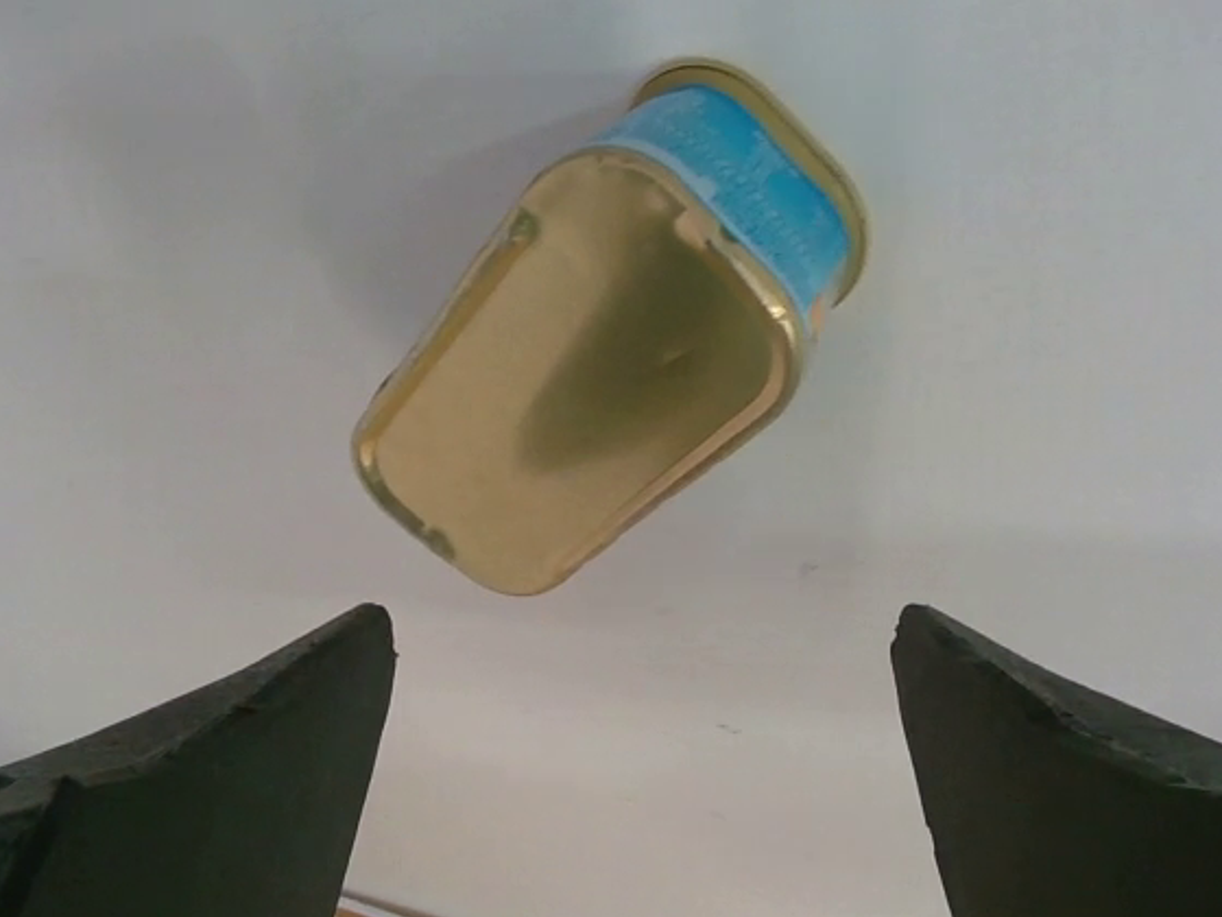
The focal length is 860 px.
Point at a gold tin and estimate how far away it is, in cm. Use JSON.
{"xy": [629, 328], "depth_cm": 13.4}
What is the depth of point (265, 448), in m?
0.260
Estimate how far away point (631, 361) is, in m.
0.137
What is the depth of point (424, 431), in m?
0.162
